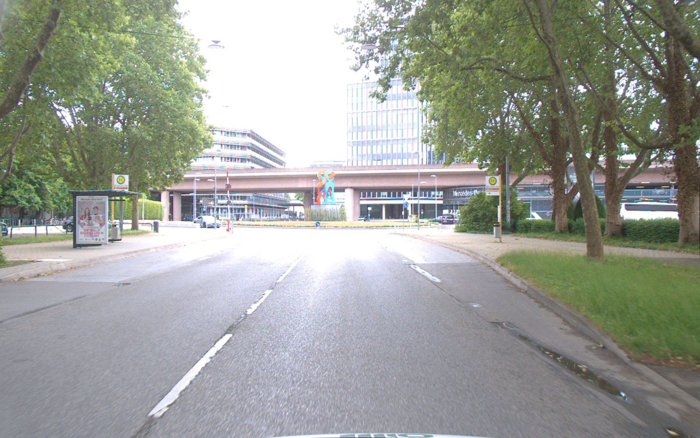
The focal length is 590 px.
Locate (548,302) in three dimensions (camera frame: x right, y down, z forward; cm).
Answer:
(349, 149, 1064)

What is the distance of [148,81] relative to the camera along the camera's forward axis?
134ft

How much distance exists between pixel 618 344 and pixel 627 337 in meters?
0.16

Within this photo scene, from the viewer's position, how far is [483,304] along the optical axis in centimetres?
1112

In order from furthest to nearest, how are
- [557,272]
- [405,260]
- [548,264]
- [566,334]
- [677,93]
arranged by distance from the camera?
[677,93]
[405,260]
[548,264]
[557,272]
[566,334]

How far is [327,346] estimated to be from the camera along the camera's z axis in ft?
23.6

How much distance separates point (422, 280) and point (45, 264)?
36.9 feet

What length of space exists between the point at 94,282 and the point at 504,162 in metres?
43.3

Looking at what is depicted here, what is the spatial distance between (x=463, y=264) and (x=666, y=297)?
11.2m

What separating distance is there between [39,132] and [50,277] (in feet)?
58.1

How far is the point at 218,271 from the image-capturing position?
17.2 metres

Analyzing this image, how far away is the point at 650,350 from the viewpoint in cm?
655

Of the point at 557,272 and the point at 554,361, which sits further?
the point at 557,272

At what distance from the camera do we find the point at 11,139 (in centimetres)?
3182

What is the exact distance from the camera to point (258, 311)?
372 inches

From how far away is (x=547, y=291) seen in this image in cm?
1117

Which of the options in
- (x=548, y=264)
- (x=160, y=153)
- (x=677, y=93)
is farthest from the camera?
(x=160, y=153)

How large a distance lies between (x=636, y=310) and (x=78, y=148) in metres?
47.4

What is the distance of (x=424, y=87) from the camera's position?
2355cm

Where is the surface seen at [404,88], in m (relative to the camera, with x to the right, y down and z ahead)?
(2.02, -5.07, 24.63)

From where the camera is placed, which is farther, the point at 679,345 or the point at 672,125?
the point at 672,125

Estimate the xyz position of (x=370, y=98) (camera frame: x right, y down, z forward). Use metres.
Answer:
(0.53, -4.05, 21.41)

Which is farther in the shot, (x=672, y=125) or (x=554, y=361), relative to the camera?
(x=672, y=125)
